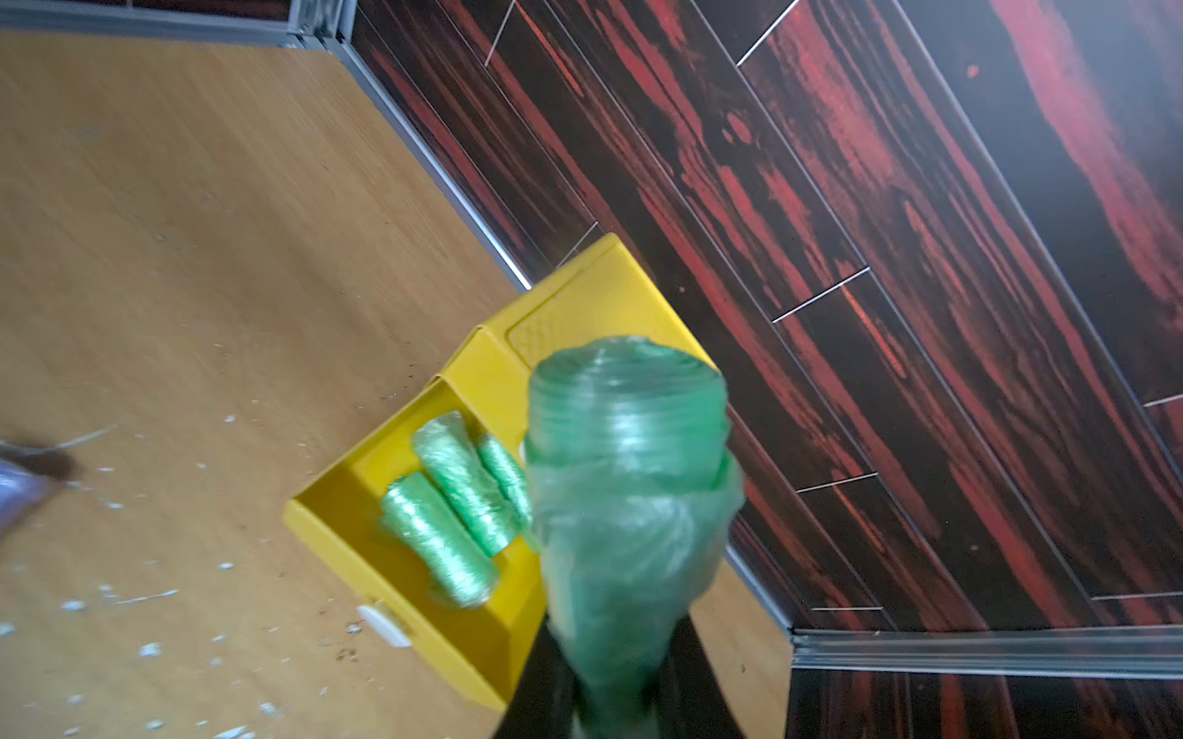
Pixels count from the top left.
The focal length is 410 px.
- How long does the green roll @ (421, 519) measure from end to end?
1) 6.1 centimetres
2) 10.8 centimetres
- 2)
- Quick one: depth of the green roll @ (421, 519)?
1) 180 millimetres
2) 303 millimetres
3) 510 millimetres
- 2)
